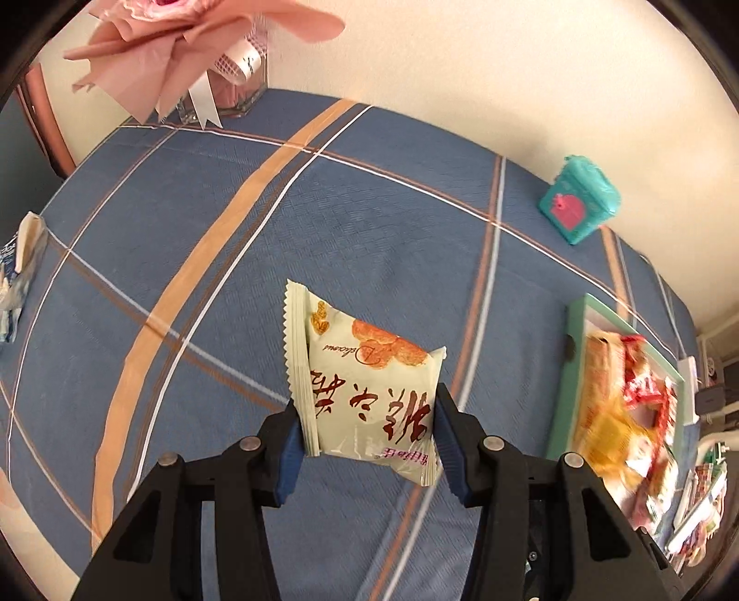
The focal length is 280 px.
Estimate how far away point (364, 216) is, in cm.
23.8
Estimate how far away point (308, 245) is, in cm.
22.0
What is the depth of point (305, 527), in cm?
14.6
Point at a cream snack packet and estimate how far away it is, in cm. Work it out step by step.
Location: (363, 387)
Edges: (343, 456), (376, 327)
Span in pixels = √((376 − 343)² + (456 − 327)²) = 133 px
Physical span ≈ 5.0 cm
Depth = focal length × physical span / span in pixels = 280 × 5.0 / 133 = 10.5 cm
